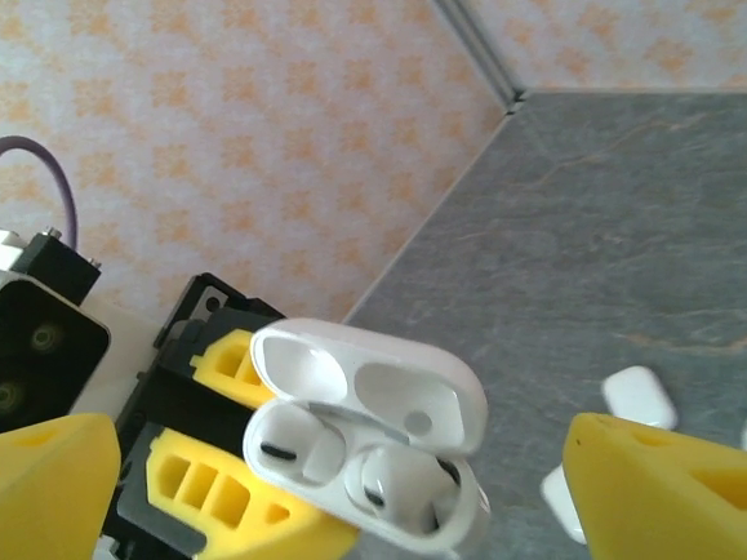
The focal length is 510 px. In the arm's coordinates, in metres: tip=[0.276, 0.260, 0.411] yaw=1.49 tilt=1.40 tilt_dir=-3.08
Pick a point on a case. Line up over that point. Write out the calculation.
Case: pixel (367, 438)
Where the gripper would land: (400, 475)
Error right in the picture ~ -0.008 m
Error up in the picture ~ 0.011 m
Picture right, in the arm's axes = (cos(yaw), sin(yaw)) = (cos(1.49), sin(1.49)) = (0.081, 0.997)
Picture up, in the arm's axes = (-sin(yaw), cos(yaw)) = (-0.997, 0.081)
Move = error right * picture right + error up * picture up = -0.008 * (0.081, 0.997) + 0.011 * (-0.997, 0.081) = (-0.012, -0.007) m
New position = tip + move = (0.276, 0.260) + (-0.012, -0.007) = (0.264, 0.253) m
Distance to move = sqrt((-0.012)**2 + (-0.007)**2) = 0.014 m
Already lined up (within 0.02 m)? 0.014 < 0.02, so yes
